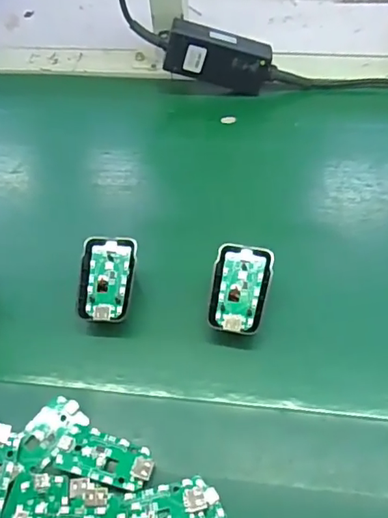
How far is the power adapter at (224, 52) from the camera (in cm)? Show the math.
Opposite edges: (167, 43), (268, 73)
Physical span ≈ 11.7 cm
Span in the image = sqrt((268 - 167)^2 + (73 - 43)^2) = 105 px
Focal length ≈ 510 px
Depth = focal length * physical span / span in the image = 510 * 11.7 / 105 = 56.8 cm
